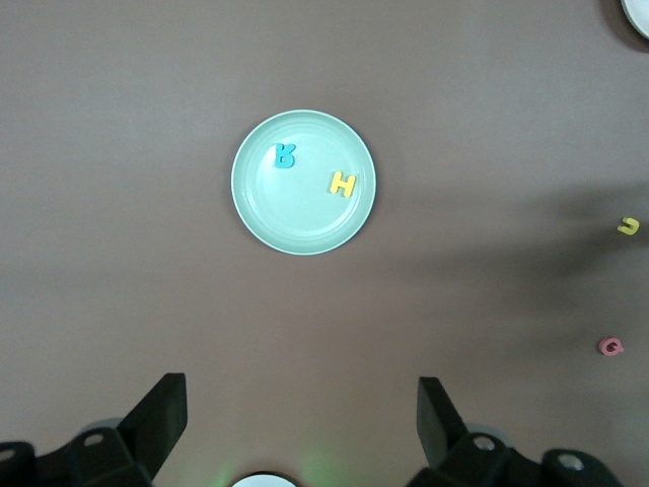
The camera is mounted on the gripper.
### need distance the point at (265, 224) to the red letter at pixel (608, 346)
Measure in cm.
Around 60.3 cm.

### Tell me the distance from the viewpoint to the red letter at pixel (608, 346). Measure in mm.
Around 654 mm.

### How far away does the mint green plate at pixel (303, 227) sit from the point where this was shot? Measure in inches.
Around 22.8 in.

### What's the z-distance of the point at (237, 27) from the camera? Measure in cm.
Around 52.0 cm.

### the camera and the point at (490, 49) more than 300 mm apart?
Yes.

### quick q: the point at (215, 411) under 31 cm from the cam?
No.

